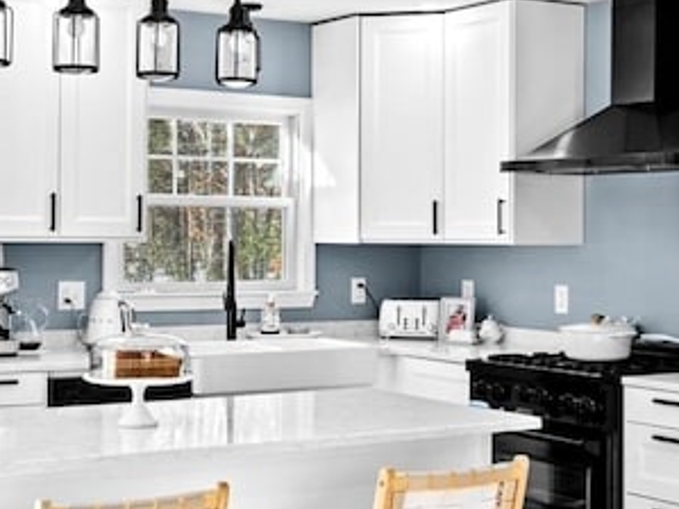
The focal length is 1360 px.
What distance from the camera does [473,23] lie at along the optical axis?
592cm

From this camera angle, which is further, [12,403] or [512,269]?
[512,269]

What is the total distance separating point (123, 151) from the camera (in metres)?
5.49

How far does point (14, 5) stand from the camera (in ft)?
17.1

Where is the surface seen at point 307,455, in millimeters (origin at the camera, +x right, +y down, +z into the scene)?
(-84, 524, 3566)

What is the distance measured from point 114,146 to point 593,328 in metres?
2.05

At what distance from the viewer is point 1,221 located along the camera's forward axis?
524cm

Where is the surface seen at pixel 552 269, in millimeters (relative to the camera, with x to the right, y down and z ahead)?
(961, 65, 6220)

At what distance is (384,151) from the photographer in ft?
20.3

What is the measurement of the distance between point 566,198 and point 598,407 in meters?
1.28

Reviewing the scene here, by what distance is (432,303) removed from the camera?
6.61 metres

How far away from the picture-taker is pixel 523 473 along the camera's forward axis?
334 centimetres

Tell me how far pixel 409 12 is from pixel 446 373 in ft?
5.29

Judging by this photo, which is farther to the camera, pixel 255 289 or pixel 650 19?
pixel 255 289

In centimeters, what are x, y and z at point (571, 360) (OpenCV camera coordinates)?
(91, 42, 545)

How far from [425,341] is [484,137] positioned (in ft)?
3.68

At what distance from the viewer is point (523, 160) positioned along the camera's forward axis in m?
5.64

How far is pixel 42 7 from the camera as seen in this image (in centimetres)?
529

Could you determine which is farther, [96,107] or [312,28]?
[312,28]

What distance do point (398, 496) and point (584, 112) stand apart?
3.22 metres

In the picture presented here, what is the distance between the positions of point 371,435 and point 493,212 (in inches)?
101
